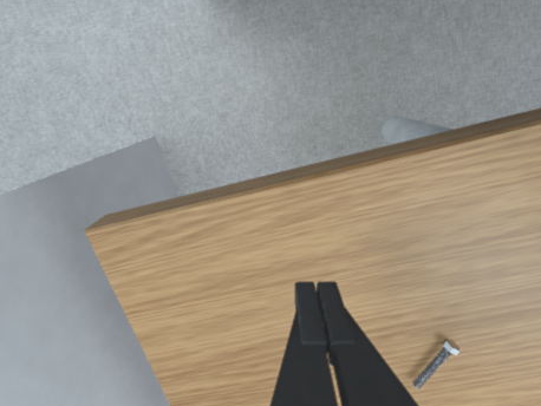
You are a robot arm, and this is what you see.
The spot at pixel column 156, row 283 is at a depth of 21 cm.
From where the picture was taken, the bolt seen at column 436, row 362 is about 22 cm away.
The distance between the lens and the spot at pixel column 47, row 96 is 104 cm.
Of the spot at pixel column 15, row 380 and the spot at pixel column 213, row 273, the one sitting further away is the spot at pixel column 15, row 380.
Going straight from the spot at pixel column 499, row 368 to the bolt seen at column 436, row 362 covers 5 cm.
In this image, the depth of the spot at pixel column 499, row 368 is roughly 23 cm.
The spot at pixel column 259, row 97 appears at a camera distance of 102 cm.
The distance from the camera to the spot at pixel column 88, row 157 is 111 cm.
